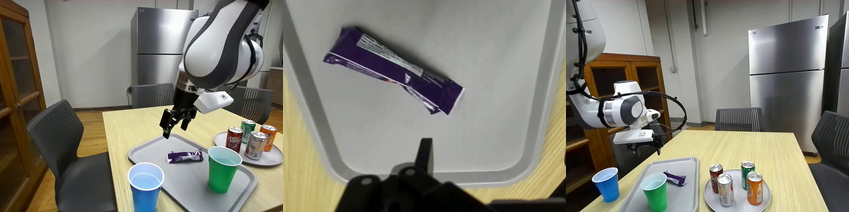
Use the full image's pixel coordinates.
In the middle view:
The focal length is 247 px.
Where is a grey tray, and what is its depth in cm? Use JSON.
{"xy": [492, 50], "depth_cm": 27.8}
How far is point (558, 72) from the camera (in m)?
0.28
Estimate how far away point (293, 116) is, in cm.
32.1
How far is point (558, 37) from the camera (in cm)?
25.8
